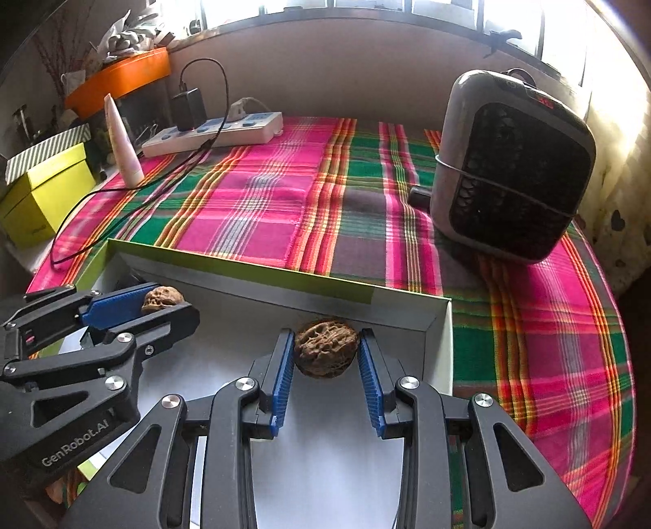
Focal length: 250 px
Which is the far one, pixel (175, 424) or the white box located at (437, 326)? The white box located at (437, 326)
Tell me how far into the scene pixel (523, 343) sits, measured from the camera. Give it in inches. 4.9 in
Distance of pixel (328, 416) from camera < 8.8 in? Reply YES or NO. YES
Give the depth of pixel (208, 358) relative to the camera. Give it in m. 0.126 m
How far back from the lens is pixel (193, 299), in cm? 15.0 cm
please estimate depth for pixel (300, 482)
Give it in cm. 8.7 cm
